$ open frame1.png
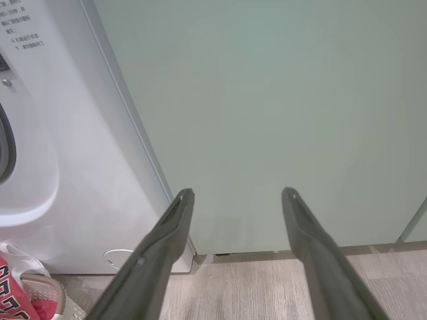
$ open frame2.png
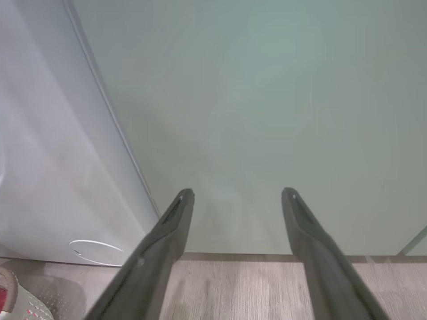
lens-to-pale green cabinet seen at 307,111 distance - 206 millimeters
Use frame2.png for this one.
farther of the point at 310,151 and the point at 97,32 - the point at 310,151
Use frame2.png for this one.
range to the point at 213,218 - 334 millimeters
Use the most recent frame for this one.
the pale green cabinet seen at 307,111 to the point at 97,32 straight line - 192 millimeters
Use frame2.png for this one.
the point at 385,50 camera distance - 165 millimeters
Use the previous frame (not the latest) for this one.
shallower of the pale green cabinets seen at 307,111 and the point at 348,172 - the pale green cabinets seen at 307,111
